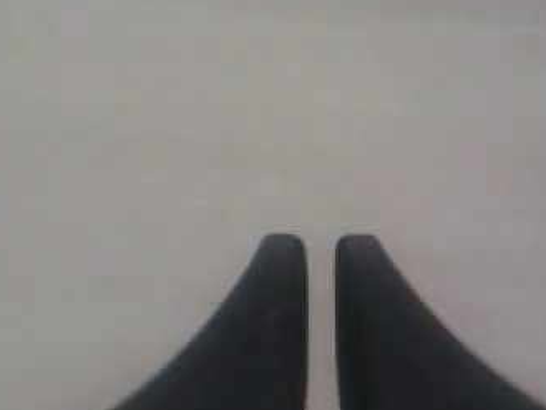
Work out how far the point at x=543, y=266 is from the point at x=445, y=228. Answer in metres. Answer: Looks like 0.048 m.
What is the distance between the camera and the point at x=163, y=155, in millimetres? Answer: Roughly 437 mm from the viewpoint.
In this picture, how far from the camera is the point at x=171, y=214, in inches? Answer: About 15.9 in from the camera.
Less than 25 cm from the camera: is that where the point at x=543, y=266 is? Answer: Nope.
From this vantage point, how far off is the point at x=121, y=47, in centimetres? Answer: Roughly 52.4 cm from the viewpoint.
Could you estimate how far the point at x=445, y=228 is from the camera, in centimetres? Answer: 38.9 cm.
